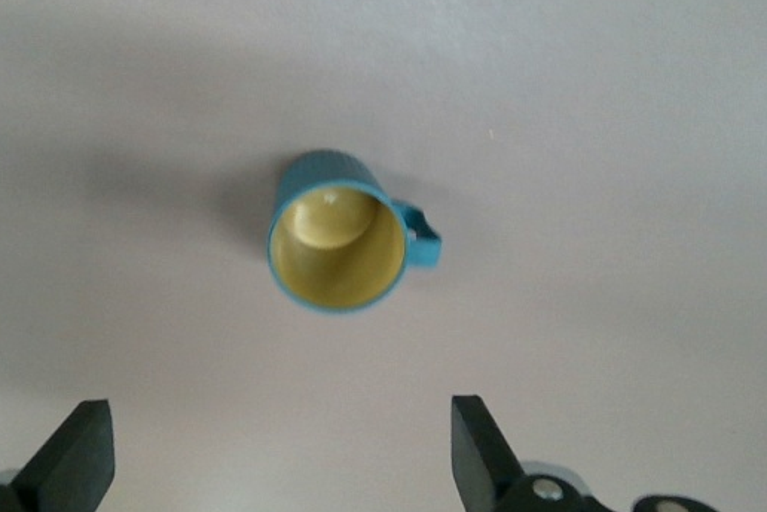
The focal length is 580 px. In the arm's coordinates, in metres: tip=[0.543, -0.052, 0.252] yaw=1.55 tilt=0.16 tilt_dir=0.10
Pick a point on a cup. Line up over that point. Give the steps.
Cup: pixel (344, 243)
Spot straight below the gripper: (293, 185)
Offset right in the image ≈ 0.035 m
Offset up in the image ≈ -0.042 m
Image right, in the arm's axes = (cos(yaw), sin(yaw)) = (cos(1.55), sin(1.55)) = (0.021, 1.000)
Image up, in the arm's axes = (-sin(yaw), cos(yaw)) = (-1.000, 0.021)
Move = offset right × image right + offset up × image up = 0.035 × (0.021, 1.000) + (-0.042) × (-1.000, 0.021) = (0.043, 0.034) m
Target = tip + move = (0.543, -0.052) + (0.043, 0.034) = (0.586, -0.018) m
Distance to move = √(0.043² + 0.034²) = 0.055 m
Lined up already (within 0.02 m)? 0.055 ≥ 0.02, so no
